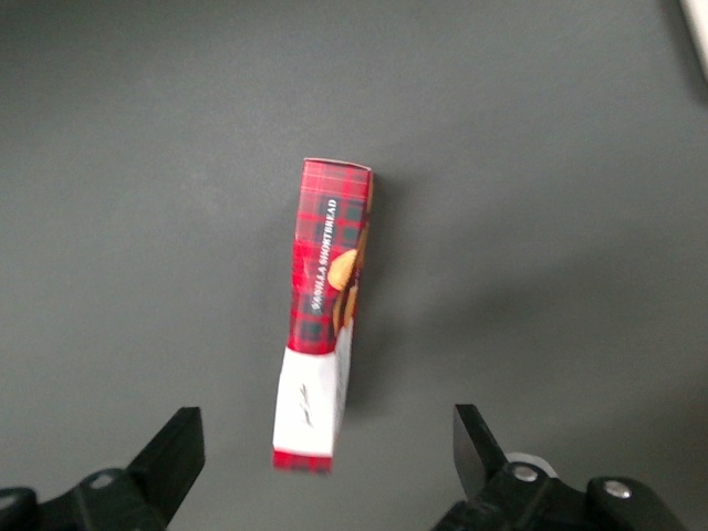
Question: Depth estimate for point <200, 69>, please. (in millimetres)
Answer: Approximately 341 mm.

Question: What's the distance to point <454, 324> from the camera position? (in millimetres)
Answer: Approximately 368 mm.

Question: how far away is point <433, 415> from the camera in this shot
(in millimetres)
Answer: Approximately 383 mm.

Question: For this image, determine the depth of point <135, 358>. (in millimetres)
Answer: Approximately 385 mm.

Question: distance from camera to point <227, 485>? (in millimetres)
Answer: Approximately 403 mm.

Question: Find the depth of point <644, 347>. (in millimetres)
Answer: Approximately 364 mm.

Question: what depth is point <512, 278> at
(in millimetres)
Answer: Approximately 359 mm.

